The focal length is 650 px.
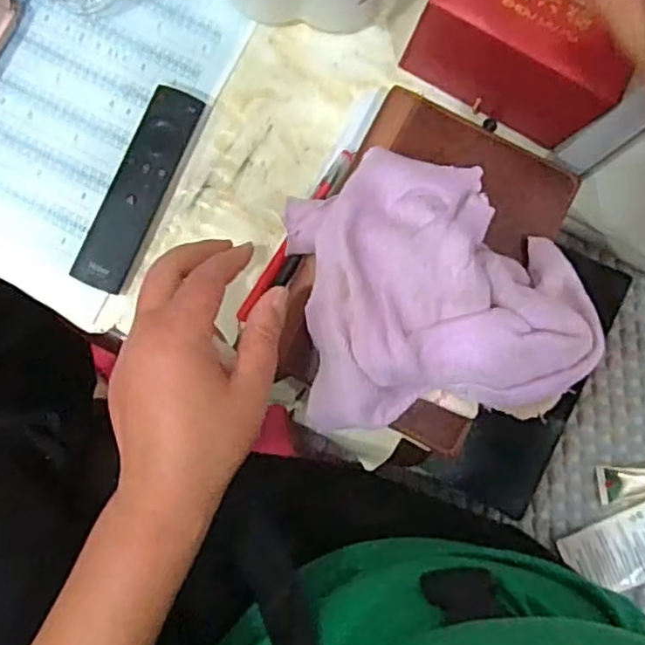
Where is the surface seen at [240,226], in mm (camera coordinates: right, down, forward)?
(-61, -73, 472)

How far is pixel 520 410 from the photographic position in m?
0.426

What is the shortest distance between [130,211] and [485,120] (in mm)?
272

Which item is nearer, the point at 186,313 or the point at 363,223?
the point at 186,313

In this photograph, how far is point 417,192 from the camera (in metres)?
0.401

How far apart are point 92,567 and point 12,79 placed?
349 mm

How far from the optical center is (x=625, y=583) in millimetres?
585

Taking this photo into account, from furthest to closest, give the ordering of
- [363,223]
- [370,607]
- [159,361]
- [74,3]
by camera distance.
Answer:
1. [74,3]
2. [363,223]
3. [370,607]
4. [159,361]

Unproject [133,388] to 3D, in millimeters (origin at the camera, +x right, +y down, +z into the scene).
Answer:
(-94, 31, 328)

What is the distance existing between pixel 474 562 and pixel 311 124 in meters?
0.311

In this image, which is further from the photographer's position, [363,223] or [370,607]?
[363,223]

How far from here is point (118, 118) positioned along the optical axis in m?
0.466

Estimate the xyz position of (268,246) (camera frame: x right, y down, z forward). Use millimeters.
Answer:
(-40, -58, 470)

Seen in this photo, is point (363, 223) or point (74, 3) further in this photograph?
point (74, 3)

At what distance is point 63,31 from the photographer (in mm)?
462

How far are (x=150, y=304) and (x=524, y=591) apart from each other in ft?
0.825

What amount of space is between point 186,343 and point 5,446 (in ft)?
0.796

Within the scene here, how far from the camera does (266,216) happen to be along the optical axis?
0.474m

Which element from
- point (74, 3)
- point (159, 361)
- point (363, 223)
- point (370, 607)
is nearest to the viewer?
point (159, 361)

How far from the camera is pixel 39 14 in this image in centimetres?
46.1

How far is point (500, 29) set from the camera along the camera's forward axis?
38.9cm

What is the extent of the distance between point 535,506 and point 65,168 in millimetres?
478

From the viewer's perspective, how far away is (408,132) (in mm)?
441
